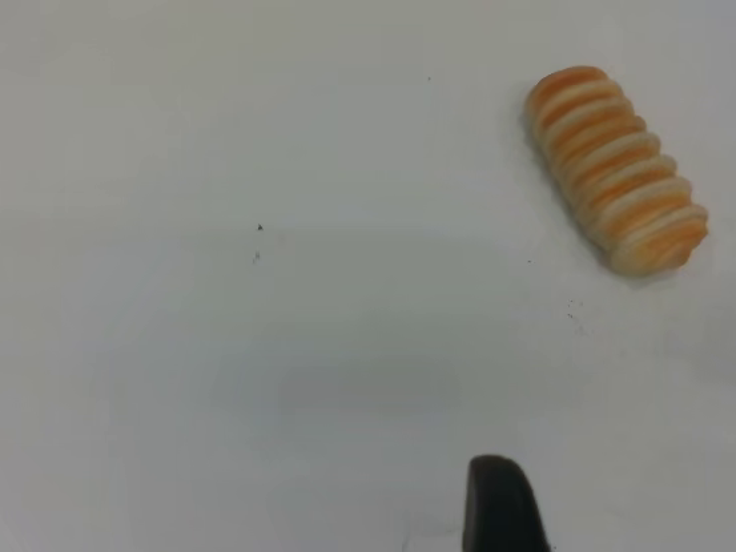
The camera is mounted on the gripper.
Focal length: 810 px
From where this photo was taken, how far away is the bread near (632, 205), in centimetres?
roughly 43.2cm
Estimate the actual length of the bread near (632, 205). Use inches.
roughly 5.1in
